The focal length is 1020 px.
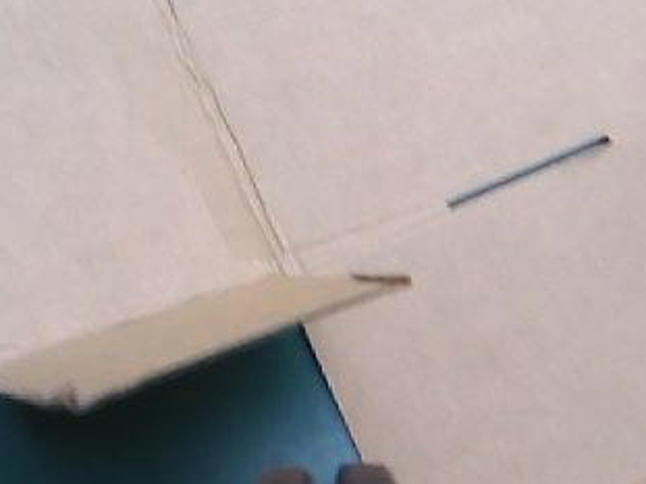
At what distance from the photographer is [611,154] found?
33.0 centimetres

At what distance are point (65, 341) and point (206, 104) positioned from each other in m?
0.088

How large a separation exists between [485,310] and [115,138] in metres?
0.128

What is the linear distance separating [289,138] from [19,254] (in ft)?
0.300

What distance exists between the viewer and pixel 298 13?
341mm

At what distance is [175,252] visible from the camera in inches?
12.51

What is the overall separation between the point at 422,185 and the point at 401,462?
0.087m

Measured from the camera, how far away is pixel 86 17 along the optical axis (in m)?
0.338

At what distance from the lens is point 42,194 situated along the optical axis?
0.322 metres

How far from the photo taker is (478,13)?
0.342 m

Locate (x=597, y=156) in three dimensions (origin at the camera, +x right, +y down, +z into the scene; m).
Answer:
(0.087, -0.027, 0.330)

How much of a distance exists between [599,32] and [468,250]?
3.43 inches

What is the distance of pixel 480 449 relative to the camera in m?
0.303

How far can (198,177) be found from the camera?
324 mm

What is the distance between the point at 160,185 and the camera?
32.3 centimetres

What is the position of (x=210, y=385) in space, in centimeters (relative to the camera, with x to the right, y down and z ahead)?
(-3.4, 4.3, 30.8)

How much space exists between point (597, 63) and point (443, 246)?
0.081 m

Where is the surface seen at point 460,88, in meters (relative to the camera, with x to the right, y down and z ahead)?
(0.044, -0.050, 0.335)
